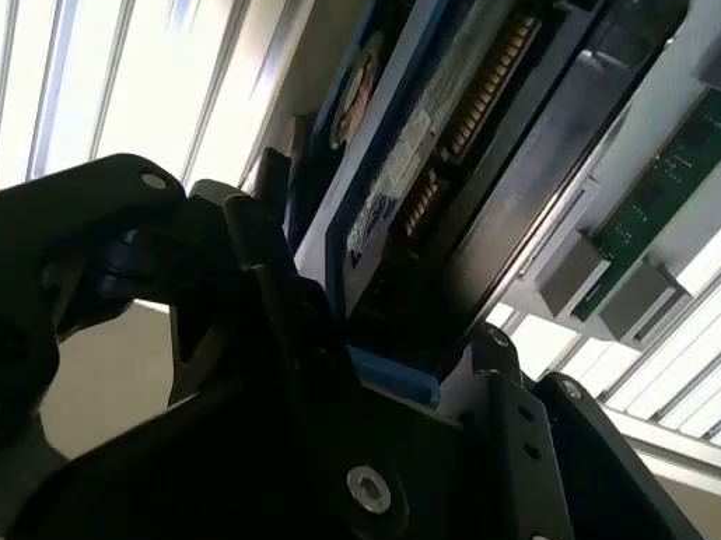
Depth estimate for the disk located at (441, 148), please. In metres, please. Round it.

It's about 0.08 metres away.

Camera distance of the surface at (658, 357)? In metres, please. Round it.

Its depth is about 0.31 metres.

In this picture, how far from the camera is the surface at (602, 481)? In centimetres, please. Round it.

About 10 centimetres.

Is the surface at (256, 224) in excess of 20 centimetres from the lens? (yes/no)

no

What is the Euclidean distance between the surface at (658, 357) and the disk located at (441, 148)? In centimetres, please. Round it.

About 28 centimetres, straight-line.

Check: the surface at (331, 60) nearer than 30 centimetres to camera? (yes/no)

yes

